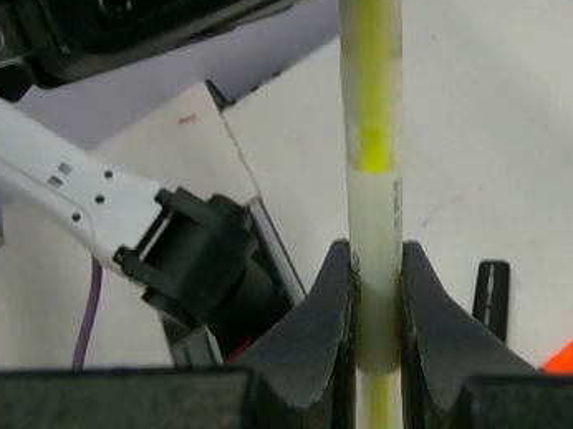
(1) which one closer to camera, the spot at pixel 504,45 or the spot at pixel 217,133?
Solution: Looking at the spot at pixel 504,45 and the spot at pixel 217,133, what sits nearer the lens is the spot at pixel 504,45.
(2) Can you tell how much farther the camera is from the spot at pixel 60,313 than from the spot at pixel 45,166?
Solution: The difference in camera distance, the spot at pixel 60,313 minus the spot at pixel 45,166, is 0.219 m.
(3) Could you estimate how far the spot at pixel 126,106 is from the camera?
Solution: The depth of the spot at pixel 126,106 is 0.739 m.
